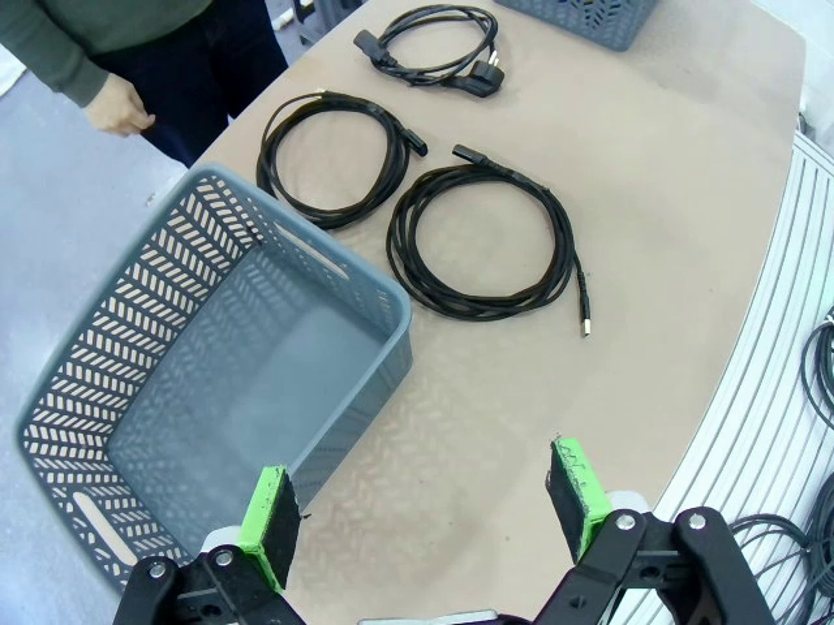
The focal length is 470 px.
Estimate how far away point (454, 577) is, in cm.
35.1
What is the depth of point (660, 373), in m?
0.38
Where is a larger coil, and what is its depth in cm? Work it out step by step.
Position in the image: (482, 241)
Edge pixels: (390, 223), (573, 247)
Apparent span = sqrt((573 - 390)^2 + (247 - 223)^2) = 185 px
True span: about 17.0 cm
Distance from the camera = focal length * true span / apparent span = 470 * 17.0 / 185 = 43.2 cm
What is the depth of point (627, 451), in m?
0.37
